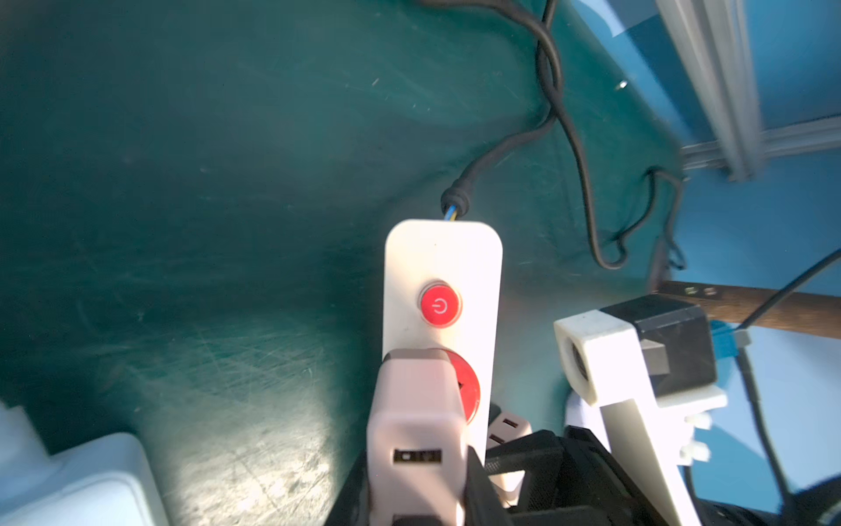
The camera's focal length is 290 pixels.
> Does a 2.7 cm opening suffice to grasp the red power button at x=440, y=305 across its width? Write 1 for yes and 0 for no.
1
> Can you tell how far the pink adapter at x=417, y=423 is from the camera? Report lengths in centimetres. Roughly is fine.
7 cm
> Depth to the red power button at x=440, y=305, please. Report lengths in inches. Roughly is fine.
4 in
